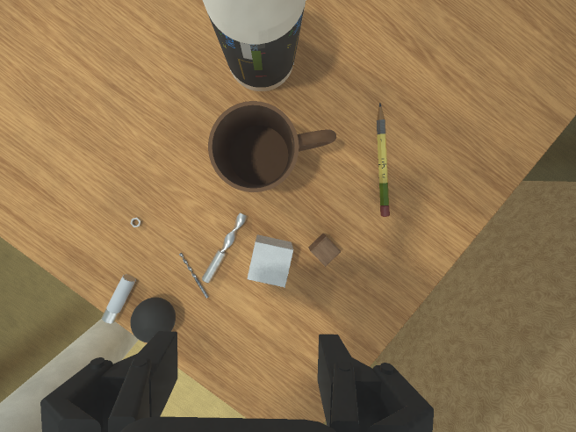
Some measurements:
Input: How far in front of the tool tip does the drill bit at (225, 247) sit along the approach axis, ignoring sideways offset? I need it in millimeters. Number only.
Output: 188
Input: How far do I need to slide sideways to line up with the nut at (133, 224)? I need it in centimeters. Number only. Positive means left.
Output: 13
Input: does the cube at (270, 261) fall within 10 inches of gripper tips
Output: yes
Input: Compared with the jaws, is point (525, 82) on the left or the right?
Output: right
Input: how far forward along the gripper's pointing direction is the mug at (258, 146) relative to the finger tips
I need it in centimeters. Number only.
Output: 20
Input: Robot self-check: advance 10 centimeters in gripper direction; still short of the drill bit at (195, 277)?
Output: yes
